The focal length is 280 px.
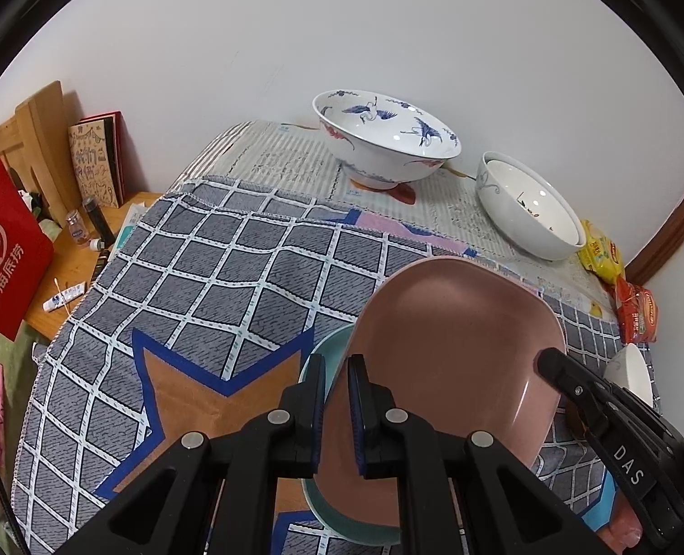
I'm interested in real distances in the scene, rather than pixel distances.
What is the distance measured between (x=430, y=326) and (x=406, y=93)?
0.36 metres

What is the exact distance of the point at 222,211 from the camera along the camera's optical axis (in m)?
0.25

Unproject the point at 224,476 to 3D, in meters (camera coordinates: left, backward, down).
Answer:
(0.033, -0.059, 0.056)

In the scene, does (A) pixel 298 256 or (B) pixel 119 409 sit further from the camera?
(A) pixel 298 256

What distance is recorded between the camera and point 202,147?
0.43m

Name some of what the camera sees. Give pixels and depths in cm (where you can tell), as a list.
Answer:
- teal plate (335, 344)
- pink square plate (453, 340): 13.9 cm

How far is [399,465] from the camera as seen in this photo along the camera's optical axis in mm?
63

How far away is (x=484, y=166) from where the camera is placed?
0.31 metres

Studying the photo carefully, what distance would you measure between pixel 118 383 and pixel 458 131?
50.2cm

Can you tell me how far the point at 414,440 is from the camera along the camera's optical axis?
64mm

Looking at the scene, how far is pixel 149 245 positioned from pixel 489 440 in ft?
0.89

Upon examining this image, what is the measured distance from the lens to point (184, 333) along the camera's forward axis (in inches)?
6.15

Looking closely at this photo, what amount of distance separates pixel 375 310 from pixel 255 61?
0.42m

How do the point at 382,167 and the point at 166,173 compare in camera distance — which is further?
the point at 166,173

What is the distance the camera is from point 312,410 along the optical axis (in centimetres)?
8.0

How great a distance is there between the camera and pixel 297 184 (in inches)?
11.76

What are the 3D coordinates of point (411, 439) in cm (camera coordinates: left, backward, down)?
(-1.9, -6.5, 4.4)

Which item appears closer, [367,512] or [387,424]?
[387,424]
